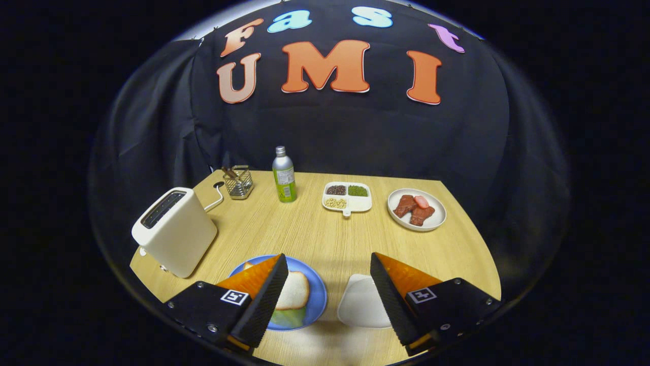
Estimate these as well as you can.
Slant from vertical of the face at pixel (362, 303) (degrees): 89
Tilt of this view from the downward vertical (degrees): 58
